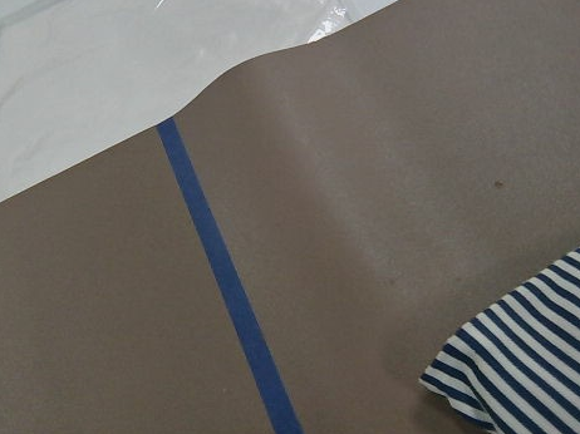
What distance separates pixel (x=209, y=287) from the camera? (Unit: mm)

roughly 258mm

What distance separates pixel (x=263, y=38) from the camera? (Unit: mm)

roughly 454mm

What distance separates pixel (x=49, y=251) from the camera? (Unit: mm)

roughly 286mm

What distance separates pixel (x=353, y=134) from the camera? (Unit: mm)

roughly 275mm

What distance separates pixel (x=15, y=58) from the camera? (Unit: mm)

roughly 507mm

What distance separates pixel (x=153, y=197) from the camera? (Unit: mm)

roughly 285mm

